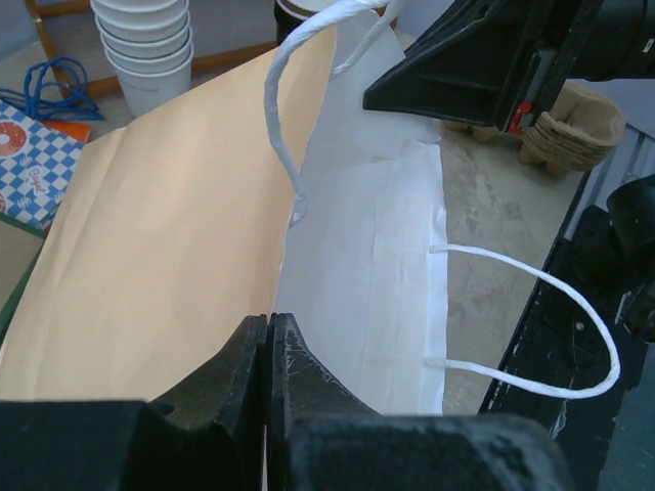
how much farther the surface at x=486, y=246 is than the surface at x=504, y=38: 11.4 in
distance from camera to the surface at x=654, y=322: 20.3 in
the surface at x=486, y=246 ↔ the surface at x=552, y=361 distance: 5.7 in
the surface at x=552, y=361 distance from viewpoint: 18.6 in
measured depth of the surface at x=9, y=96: 19.6 in
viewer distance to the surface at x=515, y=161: 24.3 in
